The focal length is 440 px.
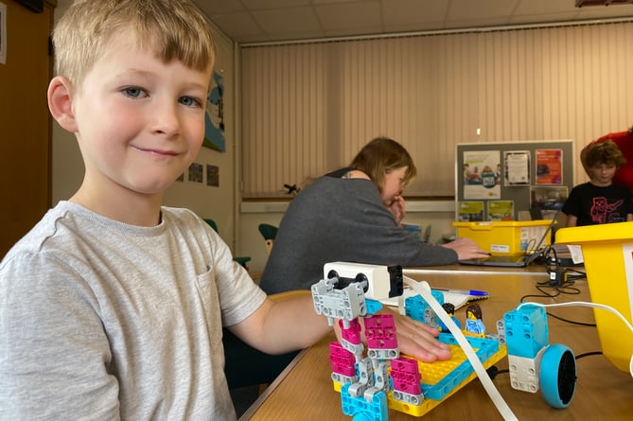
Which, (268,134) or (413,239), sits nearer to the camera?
(413,239)

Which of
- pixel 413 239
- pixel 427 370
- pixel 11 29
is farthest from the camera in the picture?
pixel 11 29

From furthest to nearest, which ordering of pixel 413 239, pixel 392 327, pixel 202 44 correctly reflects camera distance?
pixel 413 239 → pixel 202 44 → pixel 392 327

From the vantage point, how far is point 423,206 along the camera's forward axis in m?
3.98

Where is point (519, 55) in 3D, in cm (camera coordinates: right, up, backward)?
(182, 139, -392)

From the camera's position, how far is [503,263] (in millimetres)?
1652

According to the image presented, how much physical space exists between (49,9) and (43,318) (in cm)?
247

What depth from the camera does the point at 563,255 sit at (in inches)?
67.4

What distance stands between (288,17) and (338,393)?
373 centimetres

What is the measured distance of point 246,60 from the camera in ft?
14.3

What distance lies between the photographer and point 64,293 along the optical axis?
0.49m

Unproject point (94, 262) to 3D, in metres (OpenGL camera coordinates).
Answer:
(-0.28, -0.07, -0.56)

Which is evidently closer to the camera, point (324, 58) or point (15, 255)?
point (15, 255)

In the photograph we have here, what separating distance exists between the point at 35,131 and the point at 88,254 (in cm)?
206

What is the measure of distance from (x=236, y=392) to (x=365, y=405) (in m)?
1.62

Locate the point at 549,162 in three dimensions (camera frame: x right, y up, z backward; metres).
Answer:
(1.92, 0.40, -3.62)

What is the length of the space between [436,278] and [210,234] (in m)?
0.86

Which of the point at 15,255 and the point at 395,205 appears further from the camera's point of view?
the point at 395,205

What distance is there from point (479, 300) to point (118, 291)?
32.5 inches

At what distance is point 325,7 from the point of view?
3574mm

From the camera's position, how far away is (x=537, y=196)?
370 cm

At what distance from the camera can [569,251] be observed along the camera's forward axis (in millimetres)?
1766

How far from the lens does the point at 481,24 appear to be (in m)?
3.89
